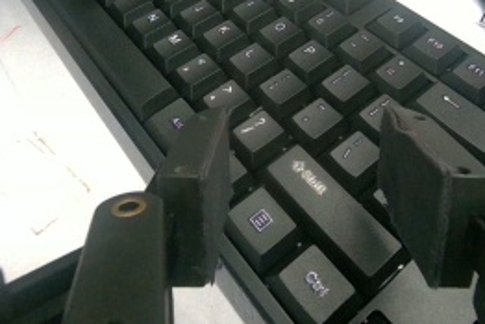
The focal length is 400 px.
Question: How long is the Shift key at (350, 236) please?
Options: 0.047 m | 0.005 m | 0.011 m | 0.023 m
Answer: 0.047 m

